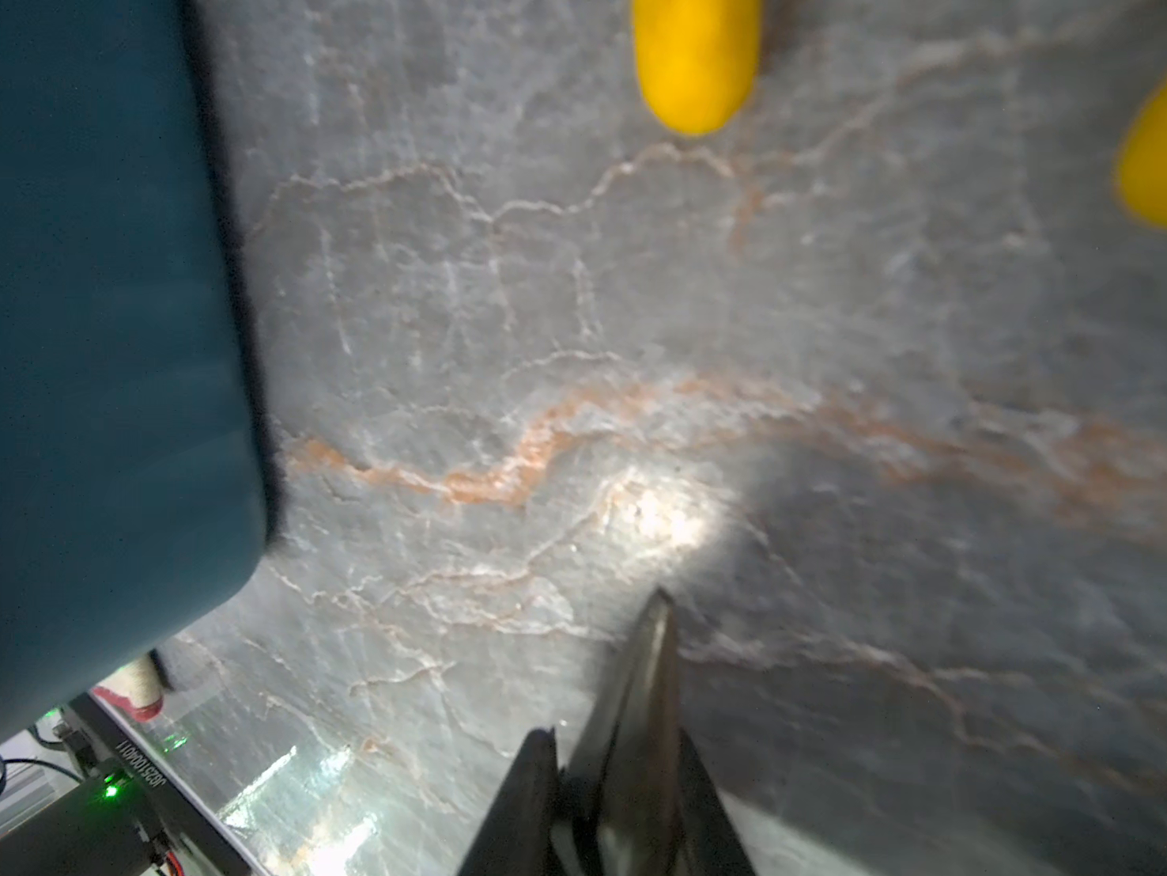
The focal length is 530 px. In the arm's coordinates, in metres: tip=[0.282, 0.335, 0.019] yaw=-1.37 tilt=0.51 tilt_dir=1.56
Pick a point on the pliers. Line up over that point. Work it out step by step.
Pliers: pixel (609, 836)
Where the gripper would land: (603, 765)
Error right in the image ≈ 0.009 m
Error up in the image ≈ 0.005 m (measured parallel to the ground, though from here the point appears below the landing spot)
Image right, in the arm's axes = (cos(yaw), sin(yaw)) = (cos(-1.37), sin(-1.37)) = (0.199, -0.980)
Image up, in the arm's axes = (-sin(yaw), cos(yaw)) = (0.980, 0.199)
Move = error right * image right + error up * image up = 0.009 * (0.199, -0.980) + 0.005 * (0.980, 0.199) = (0.007, -0.008) m
Target = tip + move = (0.282, 0.335) + (0.007, -0.008) = (0.289, 0.327) m
Length of the move = sqrt(0.007^2 + (-0.008)^2) = 0.011 m
Already lined up (within 0.02 m)? 0.011 < 0.02, so yes
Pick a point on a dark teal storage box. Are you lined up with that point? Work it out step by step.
Dark teal storage box: pixel (51, 519)
Where the gripper would land: (603, 765)
Error right in the image ≈ -0.087 m
Error up in the image ≈ 0.039 m
Image right, in the arm's axes = (cos(yaw), sin(yaw)) = (cos(-1.37), sin(-1.37)) = (0.199, -0.980)
Image up, in the arm's axes = (-sin(yaw), cos(yaw)) = (0.980, 0.199)
Move = error right * image right + error up * image up = -0.087 * (0.199, -0.980) + 0.039 * (0.980, 0.199) = (0.021, 0.093) m
Target = tip + move = (0.282, 0.335) + (0.021, 0.093) = (0.303, 0.428) m
Length of the move = sqrt(0.021^2 + 0.093^2) = 0.095 m
Lined up (within 0.02 m)? 0.095 >= 0.02, so no
